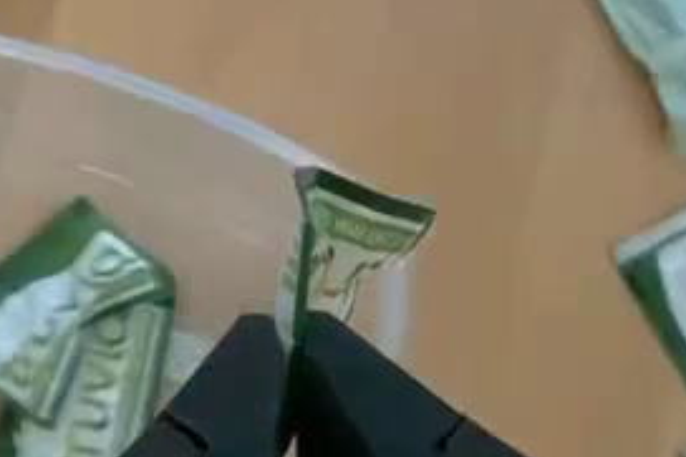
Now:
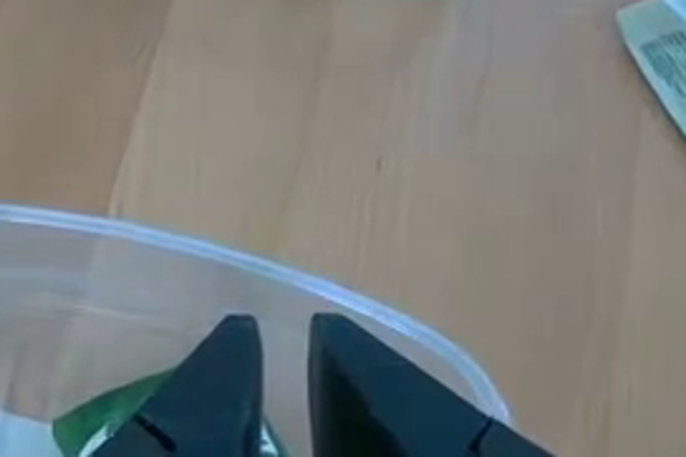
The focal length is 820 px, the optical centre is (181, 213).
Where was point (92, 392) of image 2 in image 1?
[16, 230]
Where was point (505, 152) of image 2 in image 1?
[436, 23]
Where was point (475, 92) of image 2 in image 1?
out of view
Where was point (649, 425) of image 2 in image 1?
[546, 288]
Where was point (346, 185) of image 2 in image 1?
[277, 43]
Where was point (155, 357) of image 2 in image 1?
[76, 194]
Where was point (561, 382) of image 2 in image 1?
[467, 243]
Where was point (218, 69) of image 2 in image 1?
out of view
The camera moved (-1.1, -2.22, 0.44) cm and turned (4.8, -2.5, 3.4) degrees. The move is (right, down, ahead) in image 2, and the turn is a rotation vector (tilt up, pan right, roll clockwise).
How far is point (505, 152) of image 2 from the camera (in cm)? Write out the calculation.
Same point in image 1: (436, 23)
Lens distortion: small
Corrected for the turn = (436, 23) rotated by (-4.8, 2.5, -3.4) degrees = (461, 76)
Parallax in y = 76 - 152 = -76 px
Pixels from centre = 76 - 213 = -137 px
Depth = (focal length · move down - pixels from centre · move ahead) / parallax = (820 · (-2.22) - (-137) · 0.44) / (-76) = (-1820.4 - (-60.28)) / (-76) = -1760.12 / (-76) = 23.2 cm
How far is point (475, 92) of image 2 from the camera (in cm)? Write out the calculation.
Same point in image 1: out of view, so can't triangulate
Depth ≈ 23.4 cm
